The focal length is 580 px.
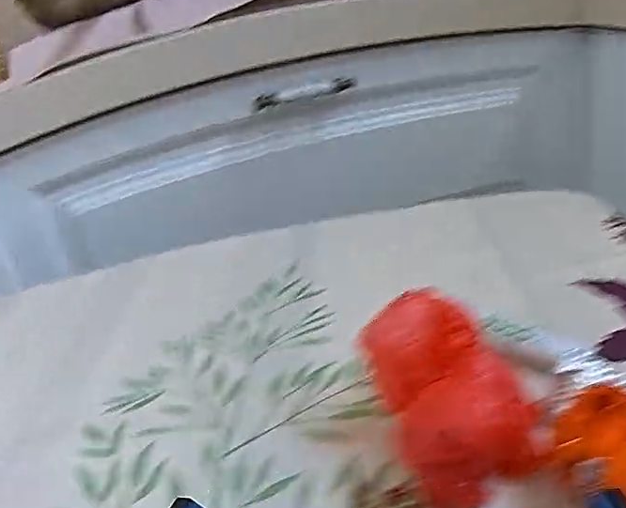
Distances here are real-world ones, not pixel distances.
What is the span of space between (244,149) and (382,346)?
1.638 ft

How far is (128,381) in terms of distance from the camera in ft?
1.033

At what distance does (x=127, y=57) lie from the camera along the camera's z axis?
0.589 meters

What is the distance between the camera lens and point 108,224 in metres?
0.664

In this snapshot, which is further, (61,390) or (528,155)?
(528,155)

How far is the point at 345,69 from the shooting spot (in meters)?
0.666

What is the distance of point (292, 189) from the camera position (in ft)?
2.313

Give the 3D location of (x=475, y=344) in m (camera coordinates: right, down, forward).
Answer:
(0.062, 0.034, 0.212)

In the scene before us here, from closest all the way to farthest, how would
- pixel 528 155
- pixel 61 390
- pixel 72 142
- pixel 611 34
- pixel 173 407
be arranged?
pixel 173 407
pixel 61 390
pixel 72 142
pixel 611 34
pixel 528 155

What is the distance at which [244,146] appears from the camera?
67.3 centimetres

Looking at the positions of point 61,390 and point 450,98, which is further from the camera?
point 450,98

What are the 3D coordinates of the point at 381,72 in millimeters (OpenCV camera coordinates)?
(77, -223, 679)

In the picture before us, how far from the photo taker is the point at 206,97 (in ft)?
2.096

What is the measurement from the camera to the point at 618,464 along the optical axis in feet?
0.497

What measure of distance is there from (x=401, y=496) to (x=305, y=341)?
0.415ft

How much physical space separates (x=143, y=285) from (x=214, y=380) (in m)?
0.165

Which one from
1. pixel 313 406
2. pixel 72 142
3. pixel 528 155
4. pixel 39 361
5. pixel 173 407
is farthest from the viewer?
pixel 528 155

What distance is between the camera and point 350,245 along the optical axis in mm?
420

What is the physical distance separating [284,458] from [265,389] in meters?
0.053

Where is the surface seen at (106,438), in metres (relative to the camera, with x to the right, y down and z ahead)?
(-0.107, 0.089, 0.270)

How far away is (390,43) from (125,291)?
1.424 feet

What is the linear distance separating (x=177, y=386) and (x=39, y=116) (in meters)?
0.434
